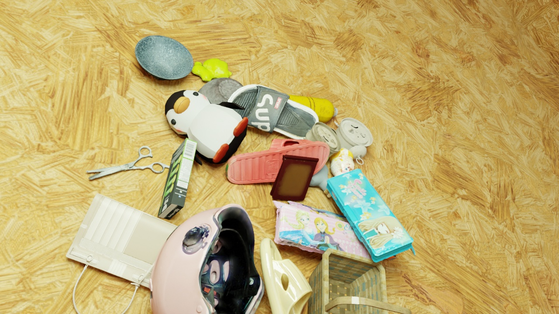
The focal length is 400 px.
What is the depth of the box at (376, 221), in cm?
91.1
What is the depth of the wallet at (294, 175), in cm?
92.8
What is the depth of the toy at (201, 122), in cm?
90.6
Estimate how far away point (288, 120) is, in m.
0.95
